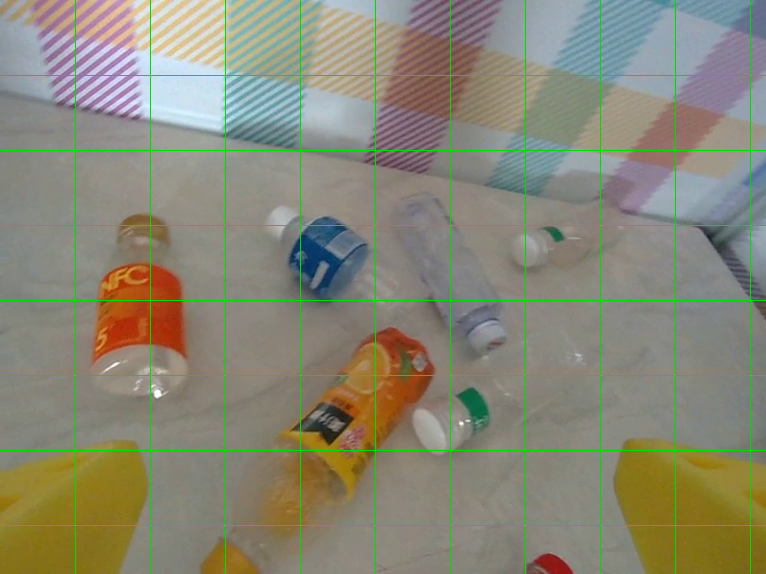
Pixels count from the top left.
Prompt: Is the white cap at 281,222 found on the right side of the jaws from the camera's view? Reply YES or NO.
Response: NO

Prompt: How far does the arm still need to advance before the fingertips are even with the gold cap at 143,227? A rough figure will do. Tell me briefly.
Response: The gold cap at 143,227: 302 millimetres.

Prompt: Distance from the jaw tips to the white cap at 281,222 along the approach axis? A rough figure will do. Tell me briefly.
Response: Close to 342 millimetres.

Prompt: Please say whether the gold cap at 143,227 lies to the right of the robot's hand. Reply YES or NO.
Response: NO

